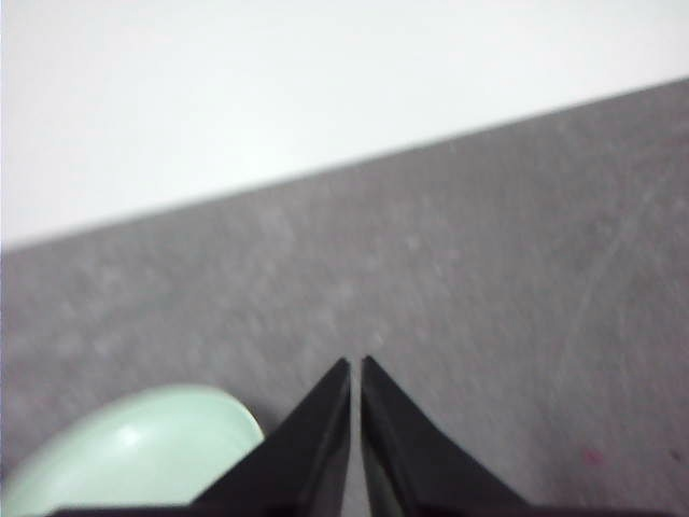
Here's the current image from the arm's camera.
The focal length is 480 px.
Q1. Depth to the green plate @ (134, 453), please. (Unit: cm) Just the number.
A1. 33.6

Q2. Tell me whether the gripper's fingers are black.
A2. Yes, the gripper's fingers are black.

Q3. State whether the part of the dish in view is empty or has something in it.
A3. The part of the dish in view is empty.

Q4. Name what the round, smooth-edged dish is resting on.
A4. The mottled grey surface.

